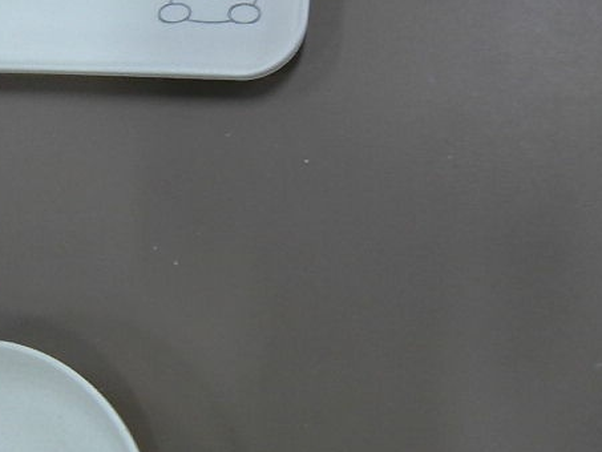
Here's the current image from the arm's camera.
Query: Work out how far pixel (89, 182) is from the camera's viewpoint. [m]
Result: Around 0.350 metres.
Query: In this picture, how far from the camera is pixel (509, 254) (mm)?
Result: 301 millimetres, roughly.
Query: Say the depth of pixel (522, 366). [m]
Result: Maybe 0.291 metres.
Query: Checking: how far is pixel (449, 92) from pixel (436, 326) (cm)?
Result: roughly 12.1 centimetres
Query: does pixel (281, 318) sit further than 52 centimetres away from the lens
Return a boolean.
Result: False
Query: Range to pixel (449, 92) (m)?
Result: Close to 0.320 metres.
